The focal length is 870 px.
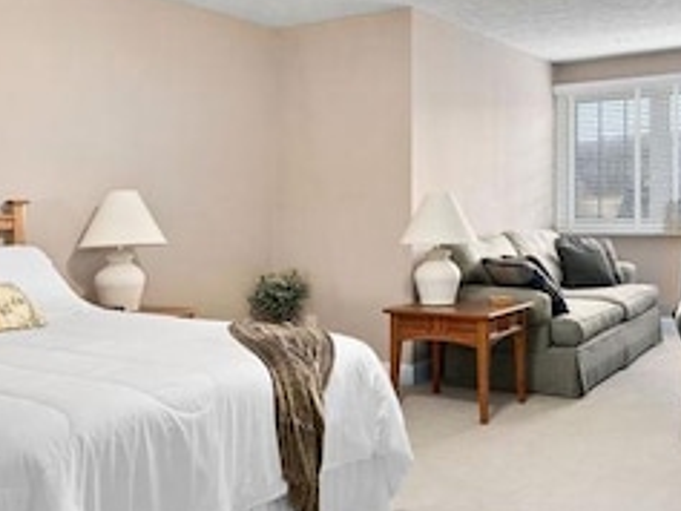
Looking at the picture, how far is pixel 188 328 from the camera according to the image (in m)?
3.20

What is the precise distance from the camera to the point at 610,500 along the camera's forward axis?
11.2ft

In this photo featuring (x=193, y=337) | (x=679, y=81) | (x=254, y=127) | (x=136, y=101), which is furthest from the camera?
(x=679, y=81)

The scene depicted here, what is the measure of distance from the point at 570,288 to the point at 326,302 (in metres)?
2.14

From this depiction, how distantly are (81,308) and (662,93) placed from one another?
19.0ft

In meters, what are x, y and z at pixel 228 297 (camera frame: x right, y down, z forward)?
(-0.73, 0.27, 5.71)

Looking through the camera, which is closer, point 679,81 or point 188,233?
point 188,233

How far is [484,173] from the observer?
263 inches

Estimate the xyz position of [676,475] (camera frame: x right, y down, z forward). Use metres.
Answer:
(1.43, 0.93, 3.71)

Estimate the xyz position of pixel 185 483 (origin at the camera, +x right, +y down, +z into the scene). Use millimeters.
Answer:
(-390, 573, 2200)

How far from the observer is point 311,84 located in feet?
19.5

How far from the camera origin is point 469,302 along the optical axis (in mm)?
5262

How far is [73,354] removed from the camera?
8.90 ft

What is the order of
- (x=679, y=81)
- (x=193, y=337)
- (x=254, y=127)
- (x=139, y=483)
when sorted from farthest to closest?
(x=679, y=81) > (x=254, y=127) > (x=193, y=337) > (x=139, y=483)

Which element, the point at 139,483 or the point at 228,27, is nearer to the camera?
the point at 139,483

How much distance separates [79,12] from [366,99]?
1895mm

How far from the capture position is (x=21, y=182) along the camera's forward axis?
438 centimetres

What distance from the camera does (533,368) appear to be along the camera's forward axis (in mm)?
5288

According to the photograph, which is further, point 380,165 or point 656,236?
point 656,236

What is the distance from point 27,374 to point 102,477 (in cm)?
54

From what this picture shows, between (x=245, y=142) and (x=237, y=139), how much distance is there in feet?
0.30

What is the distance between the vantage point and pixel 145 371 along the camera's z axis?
2.42 meters

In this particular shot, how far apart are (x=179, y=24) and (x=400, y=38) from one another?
139 cm
